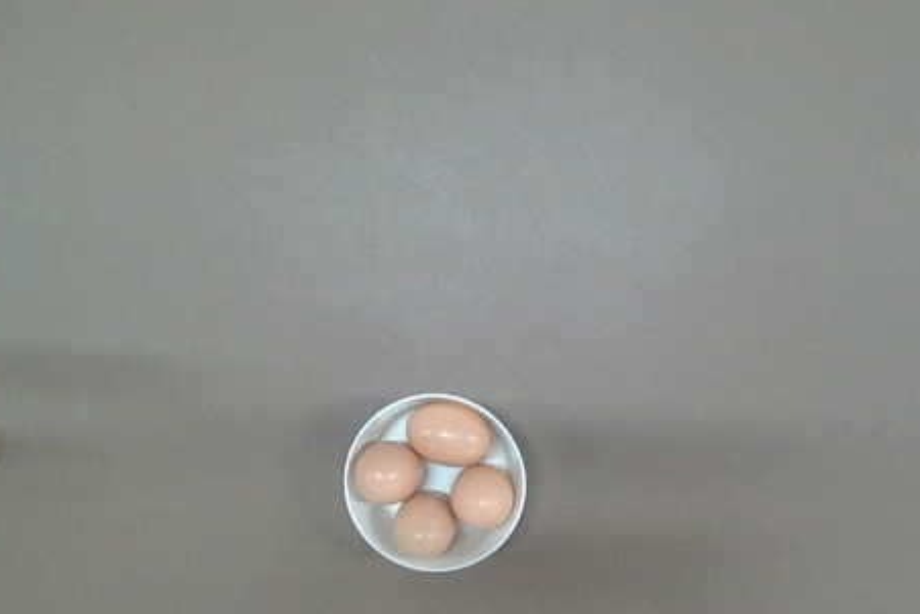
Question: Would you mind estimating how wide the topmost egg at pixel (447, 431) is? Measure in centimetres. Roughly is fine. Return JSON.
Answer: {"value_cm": 6}

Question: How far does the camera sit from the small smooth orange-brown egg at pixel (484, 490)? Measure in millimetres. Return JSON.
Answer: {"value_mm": 516}

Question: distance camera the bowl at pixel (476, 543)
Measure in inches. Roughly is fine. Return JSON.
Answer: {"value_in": 21}

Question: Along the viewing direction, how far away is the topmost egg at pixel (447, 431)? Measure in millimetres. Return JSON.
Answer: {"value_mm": 513}

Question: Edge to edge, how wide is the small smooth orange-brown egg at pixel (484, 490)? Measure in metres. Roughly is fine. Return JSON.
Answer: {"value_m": 0.04}

